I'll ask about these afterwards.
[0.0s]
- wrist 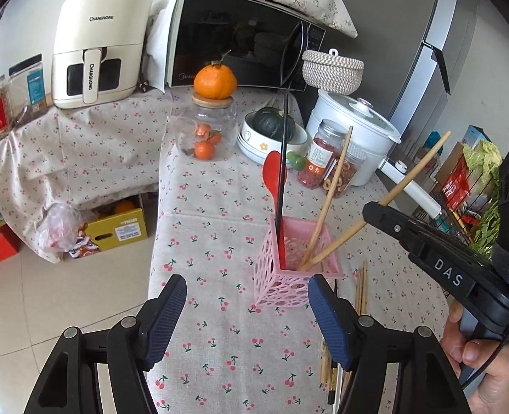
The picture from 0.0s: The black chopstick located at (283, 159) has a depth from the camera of 22 cm.
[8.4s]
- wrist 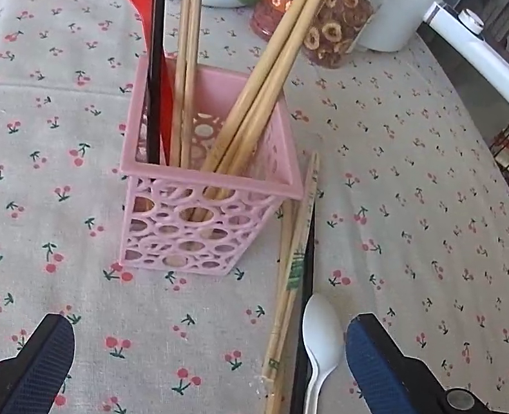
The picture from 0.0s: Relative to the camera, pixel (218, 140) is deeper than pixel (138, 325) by 42 cm.
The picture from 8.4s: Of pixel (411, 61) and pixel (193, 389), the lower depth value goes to pixel (193, 389).
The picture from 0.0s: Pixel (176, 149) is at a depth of 45 cm.
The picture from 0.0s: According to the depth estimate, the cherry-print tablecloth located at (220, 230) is 33 cm from the camera.
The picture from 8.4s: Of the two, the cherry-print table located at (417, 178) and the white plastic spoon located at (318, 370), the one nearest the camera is the white plastic spoon.
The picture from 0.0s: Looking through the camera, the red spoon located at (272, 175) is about 23 cm away.
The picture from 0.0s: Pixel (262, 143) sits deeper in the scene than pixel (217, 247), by 12 cm.
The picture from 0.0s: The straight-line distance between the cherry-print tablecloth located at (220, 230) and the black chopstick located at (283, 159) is 16 cm.
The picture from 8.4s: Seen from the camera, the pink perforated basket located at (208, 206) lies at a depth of 18 cm.
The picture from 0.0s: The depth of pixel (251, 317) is 25 cm.
